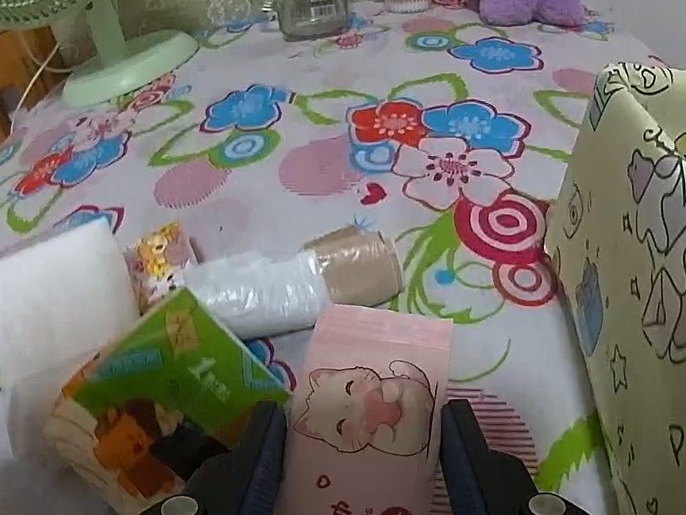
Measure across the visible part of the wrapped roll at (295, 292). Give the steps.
True span ≈ 2.8 cm
Endpoints: (287, 259), (304, 328)
Apparent span = √((304 - 287)² + (328 - 259)²) = 71 px
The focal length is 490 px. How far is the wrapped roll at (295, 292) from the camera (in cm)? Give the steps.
Depth = focal length × true span / apparent span = 490 × 2.8 / 71 = 19.3 cm
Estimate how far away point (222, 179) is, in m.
0.29
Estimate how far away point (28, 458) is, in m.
0.15
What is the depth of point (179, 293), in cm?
15.5
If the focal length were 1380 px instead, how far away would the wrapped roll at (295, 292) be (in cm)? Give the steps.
Depth = focal length × true span / apparent span = 1380 × 2.8 / 71 = 54.4 cm
